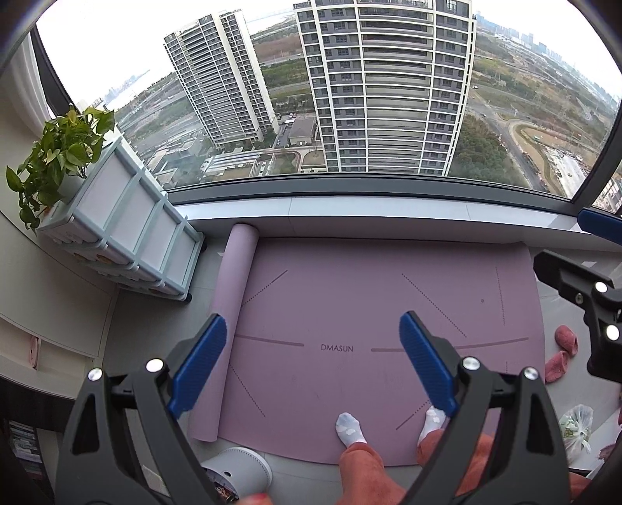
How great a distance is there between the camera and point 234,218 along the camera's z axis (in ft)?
3.487

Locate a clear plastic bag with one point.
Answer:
(577, 427)

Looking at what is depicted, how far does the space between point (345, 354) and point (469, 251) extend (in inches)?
29.23

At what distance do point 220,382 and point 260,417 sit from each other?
217 mm

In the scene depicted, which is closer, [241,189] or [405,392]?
[405,392]

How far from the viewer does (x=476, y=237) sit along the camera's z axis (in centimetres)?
93.3

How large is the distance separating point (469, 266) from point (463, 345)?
362mm

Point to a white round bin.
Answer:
[237,471]

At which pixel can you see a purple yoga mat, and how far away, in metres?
[350,303], 0.950 metres

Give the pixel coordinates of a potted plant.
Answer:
(58,155)

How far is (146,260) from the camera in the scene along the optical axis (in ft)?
2.654

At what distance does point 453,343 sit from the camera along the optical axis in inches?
30.85

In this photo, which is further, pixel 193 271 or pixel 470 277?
pixel 193 271

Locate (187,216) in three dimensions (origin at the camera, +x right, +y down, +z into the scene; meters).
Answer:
(-0.625, -0.181, 1.055)

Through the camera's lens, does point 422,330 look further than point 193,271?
No

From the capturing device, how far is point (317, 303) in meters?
0.975

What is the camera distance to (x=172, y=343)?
0.986 metres

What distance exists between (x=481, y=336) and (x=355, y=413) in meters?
0.600

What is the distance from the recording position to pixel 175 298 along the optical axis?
3.409 ft

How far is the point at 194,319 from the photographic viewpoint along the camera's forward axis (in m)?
1.035

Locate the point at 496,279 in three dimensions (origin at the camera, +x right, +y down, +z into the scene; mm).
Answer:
(851, 125, 859)
